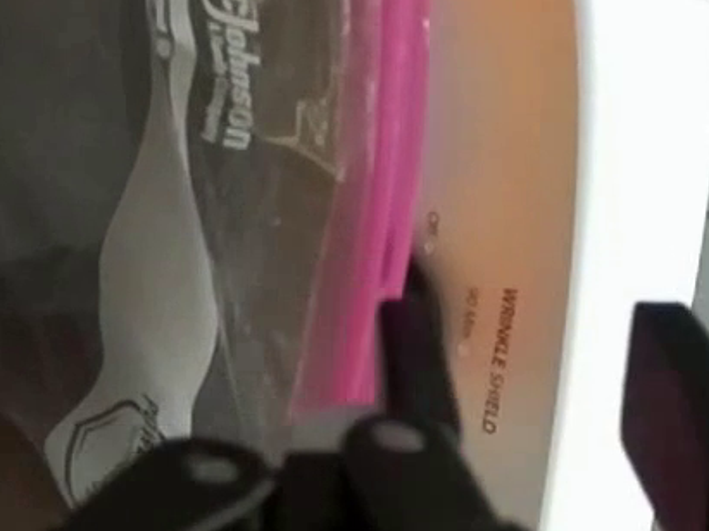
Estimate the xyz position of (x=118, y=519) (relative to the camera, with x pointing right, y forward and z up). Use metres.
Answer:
(-0.021, 0.111, -0.022)

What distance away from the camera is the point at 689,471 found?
145 mm

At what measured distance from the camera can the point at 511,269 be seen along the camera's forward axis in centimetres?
36.9

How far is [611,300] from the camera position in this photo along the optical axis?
366 mm

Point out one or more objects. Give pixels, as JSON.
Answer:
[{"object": "pink-zipped bag", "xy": [292, 126]}]

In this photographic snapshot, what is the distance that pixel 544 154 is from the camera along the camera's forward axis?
0.353 metres

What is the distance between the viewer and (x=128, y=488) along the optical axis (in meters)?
0.116

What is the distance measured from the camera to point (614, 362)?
0.376 metres

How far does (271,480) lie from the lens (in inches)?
4.71

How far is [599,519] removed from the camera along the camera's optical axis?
39.8 cm
